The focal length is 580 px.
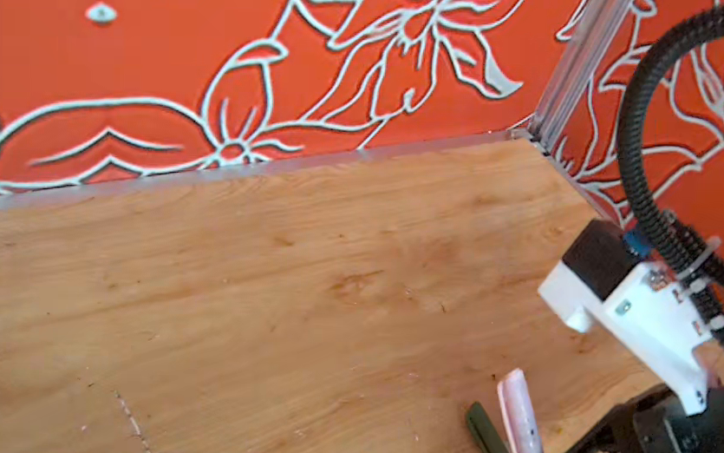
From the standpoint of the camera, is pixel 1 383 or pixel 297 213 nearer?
pixel 1 383

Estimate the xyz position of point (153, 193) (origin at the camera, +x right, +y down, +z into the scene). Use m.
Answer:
(-0.187, -0.025, 0.537)

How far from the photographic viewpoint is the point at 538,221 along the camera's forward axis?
0.66 metres

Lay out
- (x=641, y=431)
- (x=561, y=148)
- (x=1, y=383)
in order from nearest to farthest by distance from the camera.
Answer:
1. (x=641, y=431)
2. (x=1, y=383)
3. (x=561, y=148)

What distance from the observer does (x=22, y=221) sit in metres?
0.48

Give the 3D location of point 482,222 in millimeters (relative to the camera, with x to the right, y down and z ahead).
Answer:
(133, -2, 636)

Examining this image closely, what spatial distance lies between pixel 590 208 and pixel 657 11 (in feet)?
0.74

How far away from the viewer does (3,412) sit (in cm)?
36.4

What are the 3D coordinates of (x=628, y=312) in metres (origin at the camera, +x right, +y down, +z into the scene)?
(0.124, 0.038, 0.265)

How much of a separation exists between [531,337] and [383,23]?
12.73 inches

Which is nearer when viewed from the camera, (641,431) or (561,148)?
(641,431)

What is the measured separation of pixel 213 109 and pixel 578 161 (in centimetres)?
51.5

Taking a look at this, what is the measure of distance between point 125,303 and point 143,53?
0.20m

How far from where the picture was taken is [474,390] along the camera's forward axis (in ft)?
1.55

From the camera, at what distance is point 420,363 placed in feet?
1.56

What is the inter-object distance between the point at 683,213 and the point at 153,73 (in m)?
0.61

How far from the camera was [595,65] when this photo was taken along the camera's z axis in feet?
2.57

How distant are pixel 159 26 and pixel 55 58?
0.268 feet

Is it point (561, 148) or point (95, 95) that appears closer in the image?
point (95, 95)

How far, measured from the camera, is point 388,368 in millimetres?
464

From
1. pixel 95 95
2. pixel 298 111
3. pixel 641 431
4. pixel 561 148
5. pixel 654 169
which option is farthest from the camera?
pixel 561 148

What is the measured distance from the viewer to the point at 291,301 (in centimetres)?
48.8

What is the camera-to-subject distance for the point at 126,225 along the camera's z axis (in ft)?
1.64
